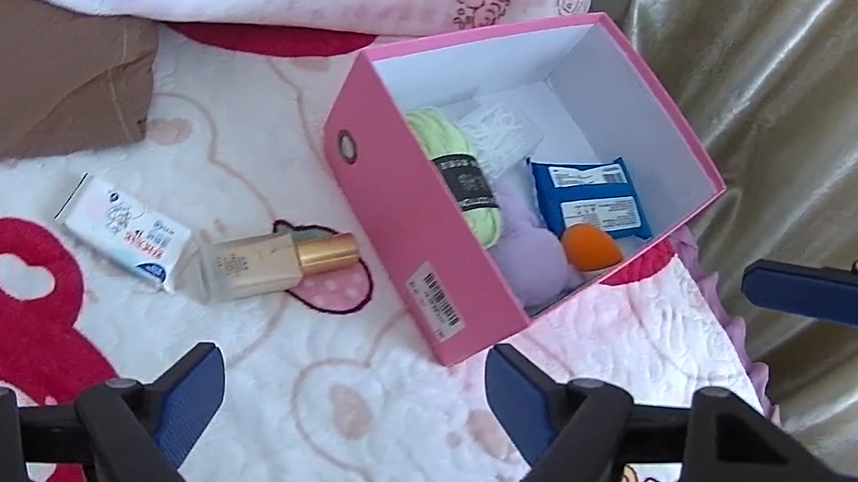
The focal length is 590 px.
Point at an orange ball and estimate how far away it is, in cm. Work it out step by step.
Location: (588, 248)
Edge pixels: (582, 223), (600, 271)
Apparent span = sqrt((600 - 582)^2 + (271 - 223)^2) = 51 px
Actual span: about 4.1 cm
Distance from the camera = focal length * actual span / apparent span = 590 * 4.1 / 51 = 47.4 cm
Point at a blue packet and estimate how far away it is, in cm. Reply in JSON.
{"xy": [594, 203], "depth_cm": 49.2}
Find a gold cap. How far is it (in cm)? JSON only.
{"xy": [327, 254], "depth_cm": 39.4}
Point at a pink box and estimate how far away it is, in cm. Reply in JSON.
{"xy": [414, 220], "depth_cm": 37.2}
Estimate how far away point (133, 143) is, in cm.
39.3
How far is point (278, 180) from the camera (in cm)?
42.5
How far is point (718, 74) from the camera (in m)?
0.747
